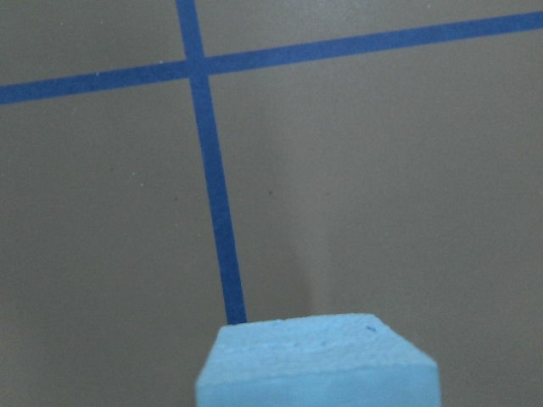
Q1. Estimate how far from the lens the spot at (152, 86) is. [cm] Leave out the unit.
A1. 20.5

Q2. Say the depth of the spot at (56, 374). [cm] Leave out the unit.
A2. 19.5

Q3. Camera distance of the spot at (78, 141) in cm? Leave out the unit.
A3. 20.2

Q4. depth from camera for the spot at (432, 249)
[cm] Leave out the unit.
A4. 20.6

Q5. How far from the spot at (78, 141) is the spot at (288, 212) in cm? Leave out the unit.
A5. 11.5

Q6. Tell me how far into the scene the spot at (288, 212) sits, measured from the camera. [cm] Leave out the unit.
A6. 20.4

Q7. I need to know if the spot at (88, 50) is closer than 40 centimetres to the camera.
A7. yep

